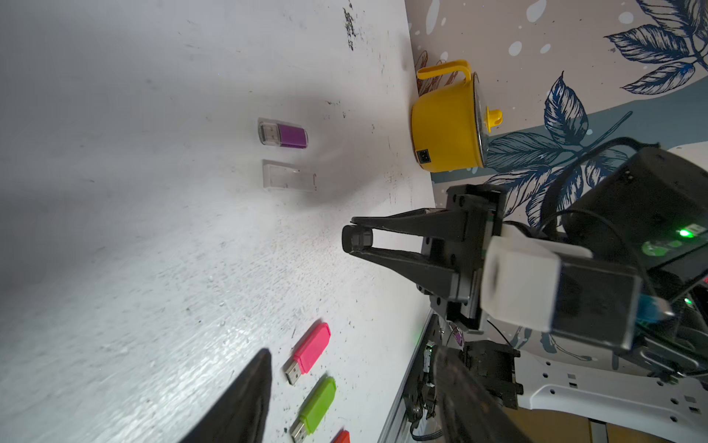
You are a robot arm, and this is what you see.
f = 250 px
The approach depth from the fingertips to the pink drive is about 81 mm.
For the fingers to line up with the pink drive, the hand should shift 38 mm left.
